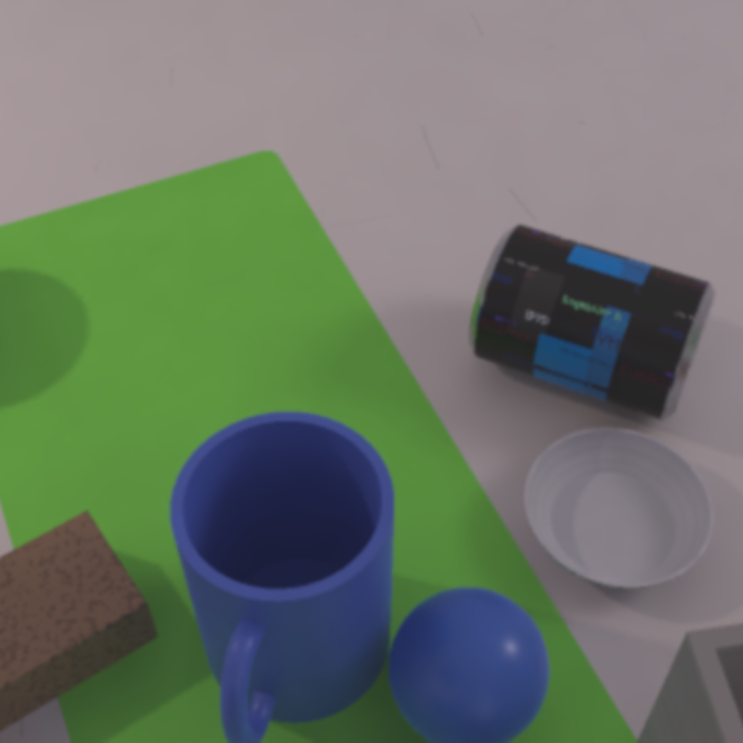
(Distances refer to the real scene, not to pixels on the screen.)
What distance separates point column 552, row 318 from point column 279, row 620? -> approx. 22.1 cm
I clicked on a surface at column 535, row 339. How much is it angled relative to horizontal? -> approx. 71°
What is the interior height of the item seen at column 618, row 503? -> approx. 1.8 cm
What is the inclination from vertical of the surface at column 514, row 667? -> approx. 52°
